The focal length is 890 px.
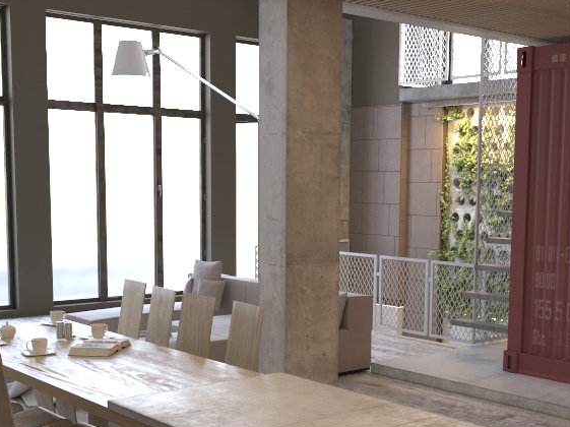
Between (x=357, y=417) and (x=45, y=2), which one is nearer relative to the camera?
(x=357, y=417)

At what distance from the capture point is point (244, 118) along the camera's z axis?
15124mm

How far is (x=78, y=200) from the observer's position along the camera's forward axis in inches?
527

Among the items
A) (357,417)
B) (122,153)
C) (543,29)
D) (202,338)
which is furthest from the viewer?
(122,153)

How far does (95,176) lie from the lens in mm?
13543

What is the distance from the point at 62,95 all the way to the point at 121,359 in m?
8.69

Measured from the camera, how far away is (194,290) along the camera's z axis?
10633 millimetres

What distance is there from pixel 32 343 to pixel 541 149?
16.6ft

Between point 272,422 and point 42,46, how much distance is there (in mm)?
10207

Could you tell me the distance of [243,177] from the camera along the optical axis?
15.2 m

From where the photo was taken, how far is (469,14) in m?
7.20

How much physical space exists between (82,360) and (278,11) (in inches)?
114

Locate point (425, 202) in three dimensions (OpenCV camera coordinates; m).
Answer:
(2.14, -0.16, 13.57)

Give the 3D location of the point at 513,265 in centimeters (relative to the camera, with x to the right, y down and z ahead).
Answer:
(221, 51, 849)

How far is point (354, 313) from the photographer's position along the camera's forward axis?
29.0 ft

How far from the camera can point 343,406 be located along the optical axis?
3.95 metres

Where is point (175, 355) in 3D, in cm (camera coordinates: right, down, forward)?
(-66, 85, 533)

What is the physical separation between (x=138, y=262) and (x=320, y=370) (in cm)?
773

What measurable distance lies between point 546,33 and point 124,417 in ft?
18.4

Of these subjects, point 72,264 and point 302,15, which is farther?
point 72,264

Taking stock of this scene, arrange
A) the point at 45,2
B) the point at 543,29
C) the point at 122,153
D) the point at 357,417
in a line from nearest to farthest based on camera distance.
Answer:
the point at 357,417
the point at 543,29
the point at 45,2
the point at 122,153

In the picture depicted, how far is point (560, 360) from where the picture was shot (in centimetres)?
807

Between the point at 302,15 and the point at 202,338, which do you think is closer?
the point at 202,338
